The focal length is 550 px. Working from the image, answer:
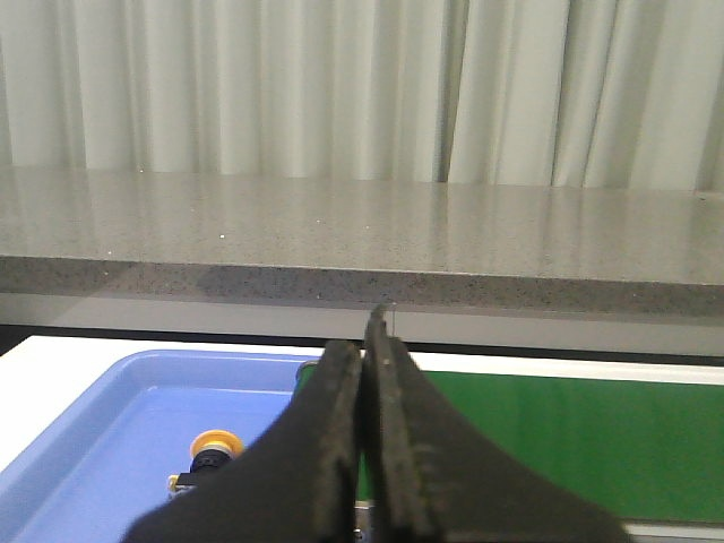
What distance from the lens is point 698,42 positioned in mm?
1089

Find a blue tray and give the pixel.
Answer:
(103, 430)

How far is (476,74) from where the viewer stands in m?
1.145

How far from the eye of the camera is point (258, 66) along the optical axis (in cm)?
118.6

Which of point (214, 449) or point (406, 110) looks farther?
point (406, 110)

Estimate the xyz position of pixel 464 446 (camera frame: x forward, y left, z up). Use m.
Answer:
(0.075, -0.014, -0.027)

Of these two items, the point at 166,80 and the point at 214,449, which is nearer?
the point at 214,449

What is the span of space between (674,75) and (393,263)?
33.36 inches

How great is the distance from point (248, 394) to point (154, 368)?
0.093m

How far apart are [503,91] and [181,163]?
0.721m

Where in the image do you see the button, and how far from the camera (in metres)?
[212, 451], 0.393 metres

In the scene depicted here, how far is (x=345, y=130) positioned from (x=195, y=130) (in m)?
0.340

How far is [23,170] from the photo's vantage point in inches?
48.09

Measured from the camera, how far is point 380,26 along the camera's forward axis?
3.694ft

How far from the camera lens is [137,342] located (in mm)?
633

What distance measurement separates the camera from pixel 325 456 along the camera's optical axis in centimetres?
7.5

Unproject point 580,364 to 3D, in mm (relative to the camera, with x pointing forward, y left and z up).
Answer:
(605, -236, -128)

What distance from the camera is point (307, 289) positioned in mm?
614

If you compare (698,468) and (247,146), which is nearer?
(698,468)
